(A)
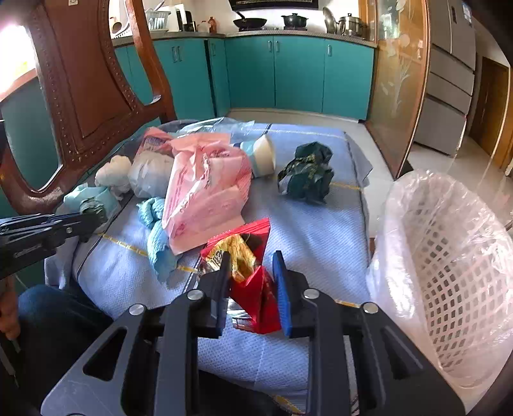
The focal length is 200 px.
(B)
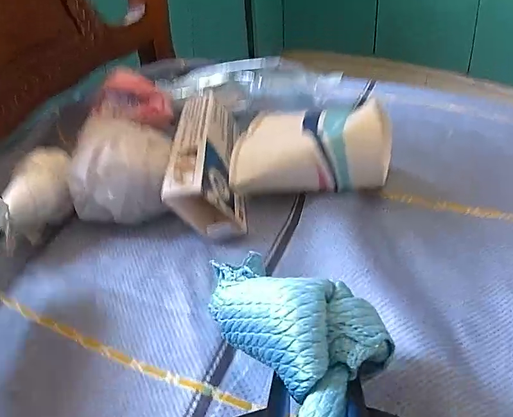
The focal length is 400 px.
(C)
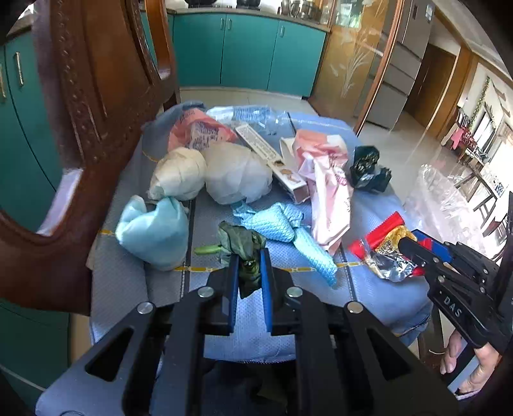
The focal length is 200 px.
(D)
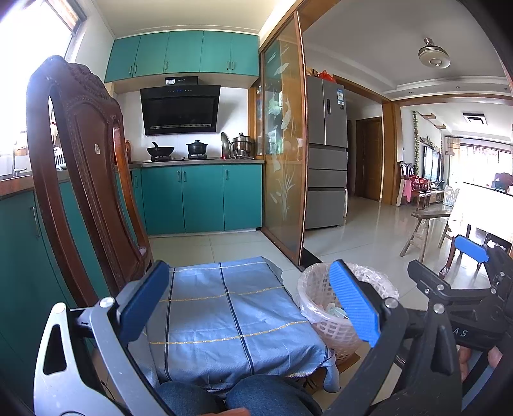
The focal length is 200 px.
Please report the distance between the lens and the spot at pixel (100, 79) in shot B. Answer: Looks like 36.2 cm.
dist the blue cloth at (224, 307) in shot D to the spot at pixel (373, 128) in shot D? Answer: I get 512.5 cm.
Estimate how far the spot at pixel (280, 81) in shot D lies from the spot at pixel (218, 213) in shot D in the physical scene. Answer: ~145.6 cm
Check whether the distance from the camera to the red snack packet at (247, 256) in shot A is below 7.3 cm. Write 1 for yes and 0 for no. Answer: 0
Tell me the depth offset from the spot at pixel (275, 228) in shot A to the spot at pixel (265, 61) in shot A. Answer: by 113.1 cm
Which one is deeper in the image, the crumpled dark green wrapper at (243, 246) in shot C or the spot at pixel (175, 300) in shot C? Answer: Farther: the spot at pixel (175, 300) in shot C
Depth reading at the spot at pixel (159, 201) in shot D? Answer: Somewhere near 185.3 cm.
